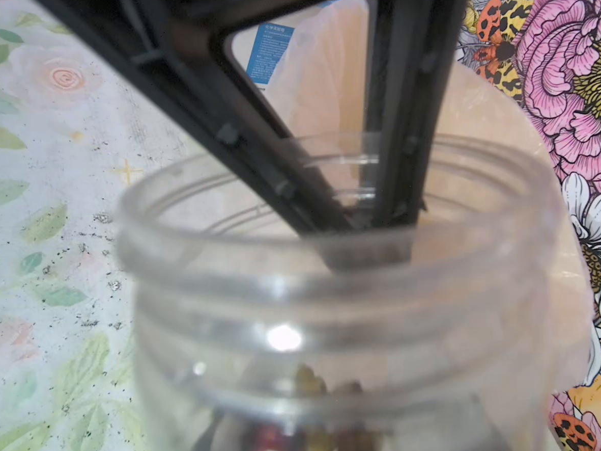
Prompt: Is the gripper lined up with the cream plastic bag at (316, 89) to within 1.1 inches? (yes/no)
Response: no

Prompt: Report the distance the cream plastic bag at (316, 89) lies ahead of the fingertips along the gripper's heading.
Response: around 128 millimeters

